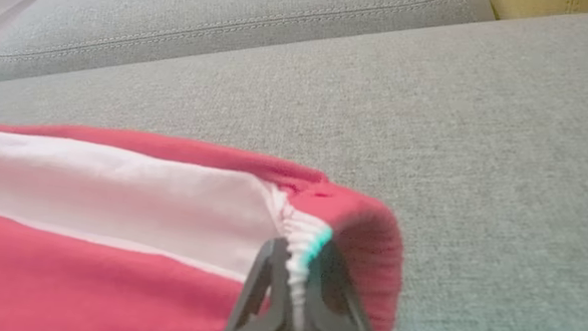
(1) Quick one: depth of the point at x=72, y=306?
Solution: 130 mm
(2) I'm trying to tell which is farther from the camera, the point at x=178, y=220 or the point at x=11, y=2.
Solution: the point at x=11, y=2
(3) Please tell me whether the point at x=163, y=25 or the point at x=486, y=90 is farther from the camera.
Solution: the point at x=163, y=25
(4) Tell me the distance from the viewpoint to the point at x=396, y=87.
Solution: 224 mm
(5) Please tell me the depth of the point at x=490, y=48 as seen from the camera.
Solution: 252 mm
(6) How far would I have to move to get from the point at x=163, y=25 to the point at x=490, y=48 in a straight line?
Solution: 348 mm
